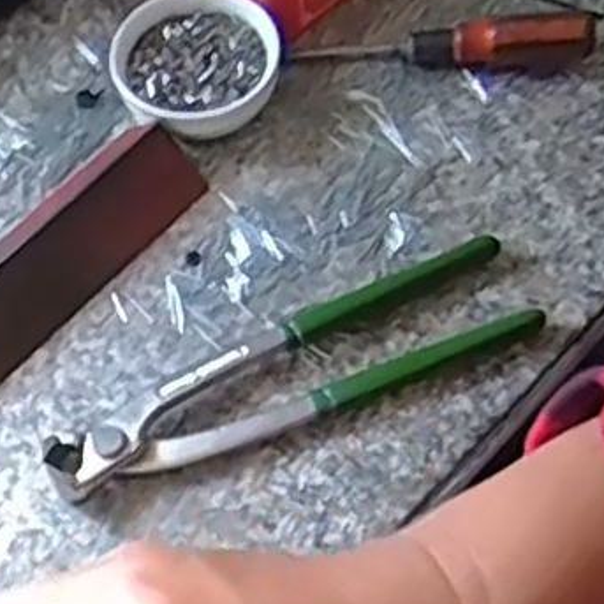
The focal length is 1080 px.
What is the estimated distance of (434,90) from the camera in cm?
50.4

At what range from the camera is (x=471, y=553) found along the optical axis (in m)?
0.269

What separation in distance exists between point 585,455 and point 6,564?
0.220 m

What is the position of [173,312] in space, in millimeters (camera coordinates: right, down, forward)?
(-53, 4, 448)

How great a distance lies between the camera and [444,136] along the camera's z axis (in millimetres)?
491

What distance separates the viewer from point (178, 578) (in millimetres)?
240

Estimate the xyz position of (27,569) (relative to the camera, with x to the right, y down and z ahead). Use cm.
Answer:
(-10.2, 9.9, 39.6)

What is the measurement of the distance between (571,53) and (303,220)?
0.147m

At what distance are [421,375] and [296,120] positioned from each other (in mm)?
140

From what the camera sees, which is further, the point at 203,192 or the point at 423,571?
the point at 203,192

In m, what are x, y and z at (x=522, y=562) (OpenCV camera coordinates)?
(0.055, 0.065, 0.268)

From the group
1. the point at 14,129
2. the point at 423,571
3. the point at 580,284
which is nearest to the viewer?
the point at 423,571

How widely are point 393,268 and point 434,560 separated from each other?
20.6 centimetres

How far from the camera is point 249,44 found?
0.492m

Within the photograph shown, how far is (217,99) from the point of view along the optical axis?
48.0cm

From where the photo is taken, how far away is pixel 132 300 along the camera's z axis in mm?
452

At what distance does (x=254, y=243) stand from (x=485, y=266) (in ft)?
0.320

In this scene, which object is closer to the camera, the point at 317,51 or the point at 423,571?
the point at 423,571

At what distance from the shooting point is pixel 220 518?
403mm

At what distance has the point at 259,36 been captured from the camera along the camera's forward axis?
49.3cm

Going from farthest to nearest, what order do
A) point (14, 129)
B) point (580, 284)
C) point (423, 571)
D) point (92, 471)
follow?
point (14, 129), point (580, 284), point (92, 471), point (423, 571)

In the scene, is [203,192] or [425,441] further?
[203,192]

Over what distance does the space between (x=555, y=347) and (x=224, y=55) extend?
0.196 metres
